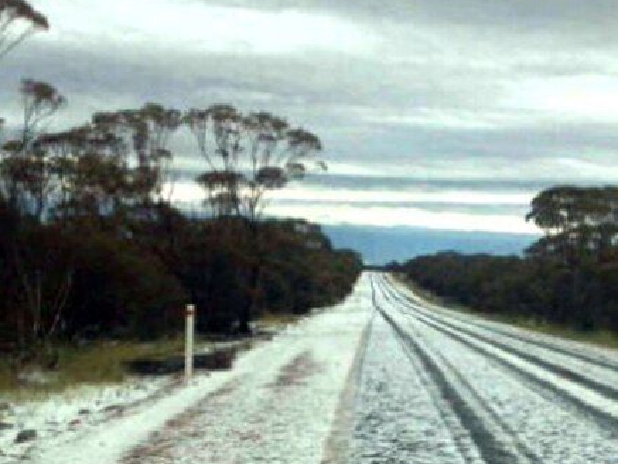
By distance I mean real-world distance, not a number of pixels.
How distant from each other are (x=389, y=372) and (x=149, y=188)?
29.6 metres

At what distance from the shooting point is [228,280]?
175 feet

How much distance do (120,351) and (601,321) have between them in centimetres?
4331

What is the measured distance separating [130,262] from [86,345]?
20.9 ft

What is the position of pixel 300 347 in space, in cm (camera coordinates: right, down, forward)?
(-22, 311, 3157)

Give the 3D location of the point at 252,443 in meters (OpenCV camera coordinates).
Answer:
(-0.55, 2.08, 11.58)

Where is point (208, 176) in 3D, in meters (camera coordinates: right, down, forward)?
(-4.56, -2.56, 54.08)

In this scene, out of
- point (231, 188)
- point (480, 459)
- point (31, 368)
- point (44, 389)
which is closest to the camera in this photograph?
point (480, 459)

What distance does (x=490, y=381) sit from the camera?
19.1 meters

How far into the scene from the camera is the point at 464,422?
1327 cm

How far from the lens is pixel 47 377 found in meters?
21.4

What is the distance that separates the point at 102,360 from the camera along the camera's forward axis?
26234 millimetres

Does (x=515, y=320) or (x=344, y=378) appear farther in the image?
(x=515, y=320)

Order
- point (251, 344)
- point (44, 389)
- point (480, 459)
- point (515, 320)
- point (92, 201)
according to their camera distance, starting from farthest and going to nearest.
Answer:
point (515, 320)
point (92, 201)
point (251, 344)
point (44, 389)
point (480, 459)

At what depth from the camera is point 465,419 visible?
13.5 metres

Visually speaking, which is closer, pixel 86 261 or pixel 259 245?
pixel 86 261

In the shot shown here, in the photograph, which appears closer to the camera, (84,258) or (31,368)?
(31,368)

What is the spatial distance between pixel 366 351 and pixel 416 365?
17.6 ft

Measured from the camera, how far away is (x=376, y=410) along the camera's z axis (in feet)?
47.5

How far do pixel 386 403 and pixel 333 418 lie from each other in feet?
5.64

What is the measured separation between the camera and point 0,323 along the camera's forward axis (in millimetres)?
34453

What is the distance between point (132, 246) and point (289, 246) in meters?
28.6

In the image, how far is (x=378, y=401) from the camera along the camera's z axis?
1577cm
